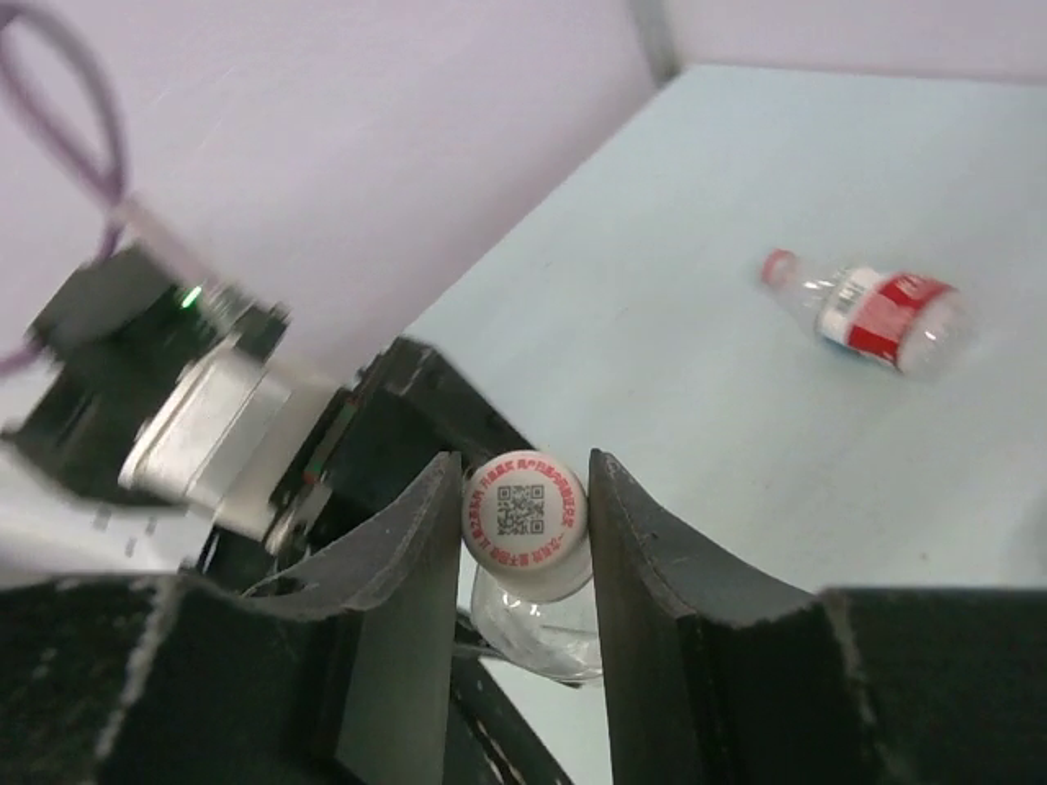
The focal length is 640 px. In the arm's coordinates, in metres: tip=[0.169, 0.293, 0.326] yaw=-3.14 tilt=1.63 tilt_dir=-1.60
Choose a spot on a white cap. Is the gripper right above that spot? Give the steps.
White cap: at (525, 511)
Spot straight below the gripper: (525, 468)
Gap right in the picture ~ 0.002 m
Gap up in the picture ~ -0.014 m
Picture right, in the arm's axes = (cos(yaw), sin(yaw)) = (cos(-3.14), sin(-3.14)) = (-1.000, -0.002)
Picture up, in the arm's axes = (-sin(yaw), cos(yaw)) = (0.002, -1.000)
Move = gap right * picture right + gap up * picture up = 0.002 * (-1.000, -0.002) + (-0.014) * (0.002, -1.000) = (-0.002, 0.014) m
Goal = tip + move = (0.169, 0.293) + (-0.002, 0.014) = (0.167, 0.307) m
Distance to move = sqrt((-0.002)**2 + 0.014**2) = 0.014 m
Lined up (within 0.02 m)? 0.014 < 0.02, so yes
